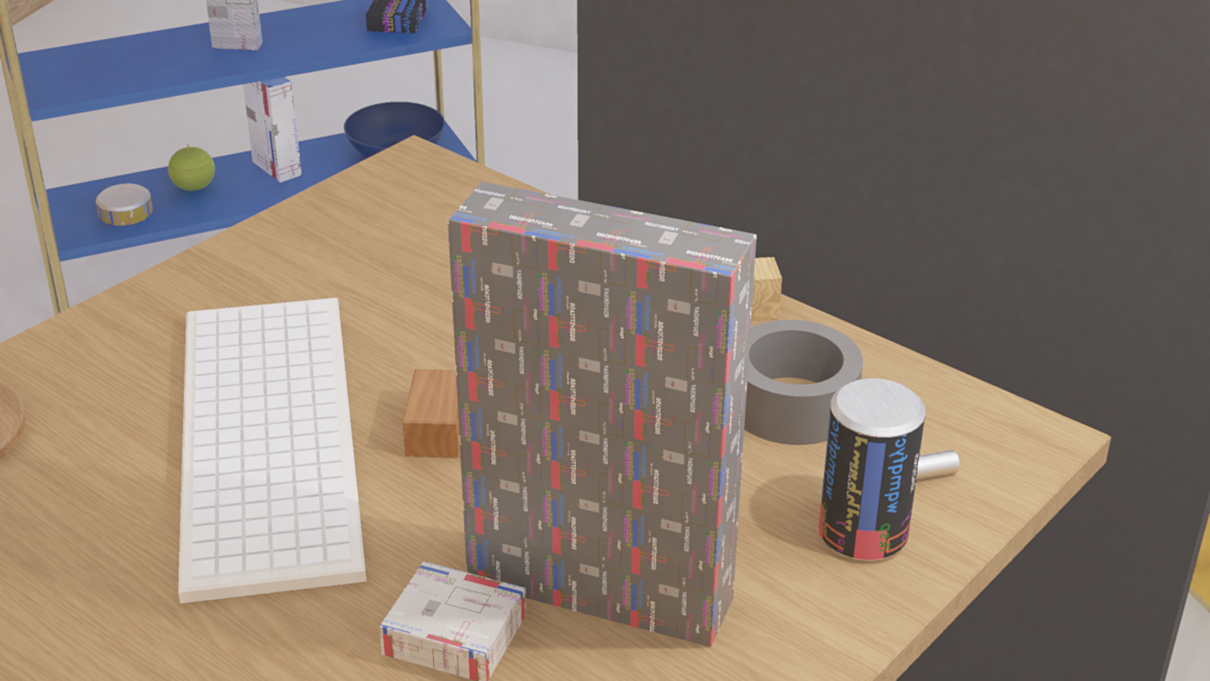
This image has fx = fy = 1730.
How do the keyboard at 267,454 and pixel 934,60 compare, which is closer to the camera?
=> the keyboard at 267,454
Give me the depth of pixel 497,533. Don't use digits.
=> one hundred twenty centimetres
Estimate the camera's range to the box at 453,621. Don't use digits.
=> one hundred seventeen centimetres
